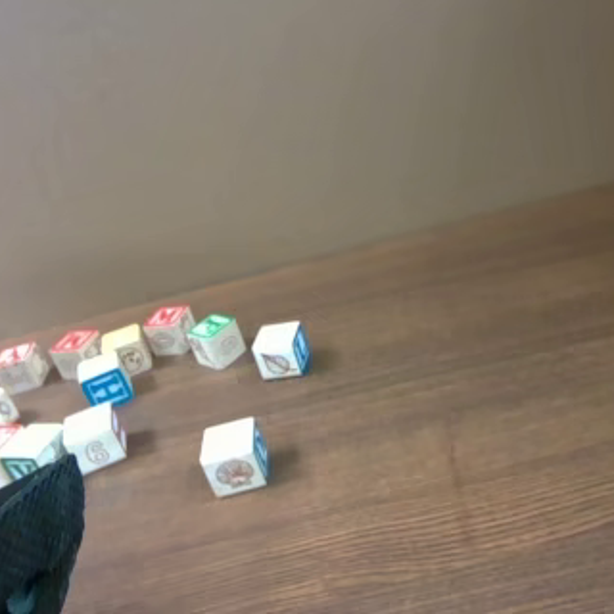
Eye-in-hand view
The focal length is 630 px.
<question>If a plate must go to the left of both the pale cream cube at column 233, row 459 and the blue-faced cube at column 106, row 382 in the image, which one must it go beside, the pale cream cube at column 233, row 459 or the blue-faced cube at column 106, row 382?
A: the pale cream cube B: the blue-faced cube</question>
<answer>B</answer>
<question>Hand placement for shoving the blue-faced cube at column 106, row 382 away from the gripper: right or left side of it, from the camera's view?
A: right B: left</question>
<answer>A</answer>
